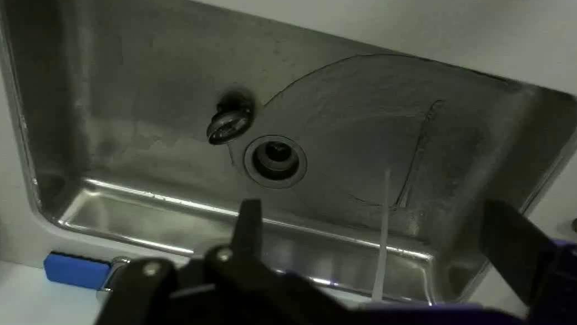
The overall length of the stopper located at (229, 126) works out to 10 centimeters.
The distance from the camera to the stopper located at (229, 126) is 67 centimeters.
